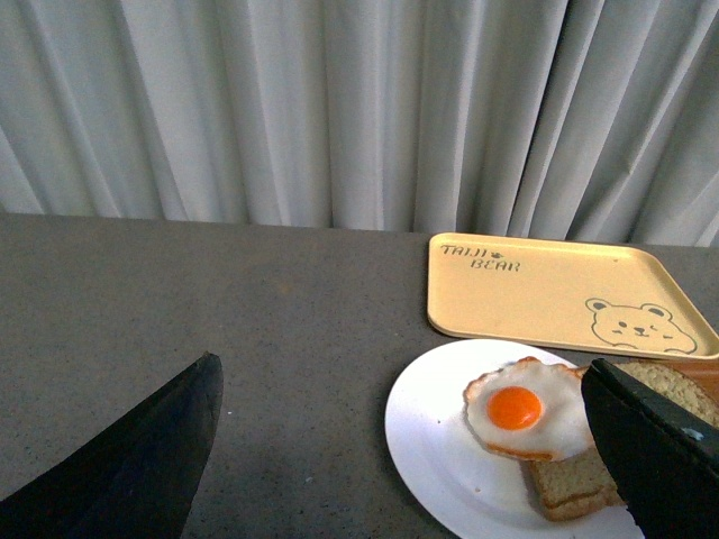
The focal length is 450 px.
- Please report the distance between the lens and the surface at (342, 345).
- 18.6 inches
- The grey curtain at (336, 102) or the plate at (433, 439): which one is nearer the camera?
- The plate
- Estimate how far from the lens the fried egg at (519, 408) is.
- 14.1 inches
- what is distance of the beige bear tray at (538, 292) to the camera
- 22.0 inches
- For this image, determine the depth of the surface at (252, 385).
- 16.7 inches
- Could you estimate how far the surface at (93, 272) is from the camera?
- 23.8 inches
